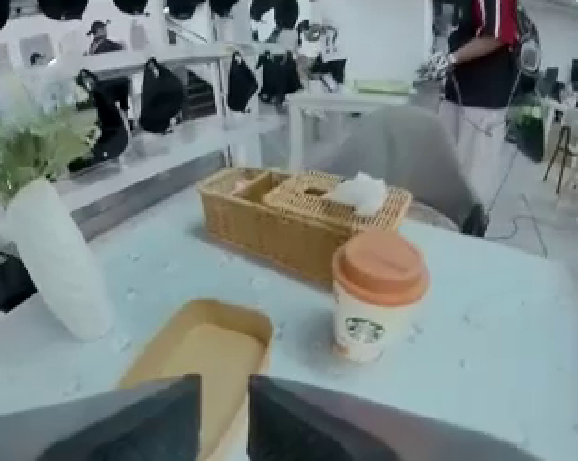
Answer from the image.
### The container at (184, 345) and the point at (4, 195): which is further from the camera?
The container at (184, 345) lies farther out.

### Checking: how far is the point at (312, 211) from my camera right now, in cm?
Depth: 35.6 cm.

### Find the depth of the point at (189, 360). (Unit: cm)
Maybe 27.8 cm.

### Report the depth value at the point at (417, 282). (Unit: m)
That's 0.225 m.

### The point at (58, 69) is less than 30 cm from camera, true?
No.

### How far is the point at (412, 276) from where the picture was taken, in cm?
It's about 22.2 cm away.

